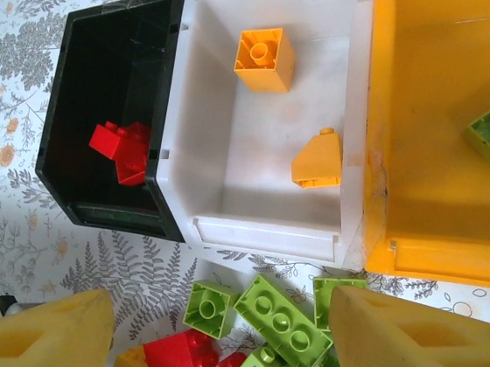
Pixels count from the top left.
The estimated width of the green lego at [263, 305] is 30 millimetres.
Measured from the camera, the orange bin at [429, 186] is 213 millimetres away.
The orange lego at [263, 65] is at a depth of 246 millimetres.
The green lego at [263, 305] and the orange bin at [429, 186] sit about 134 millimetres from each other.
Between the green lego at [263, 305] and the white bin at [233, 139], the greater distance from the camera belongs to the white bin.
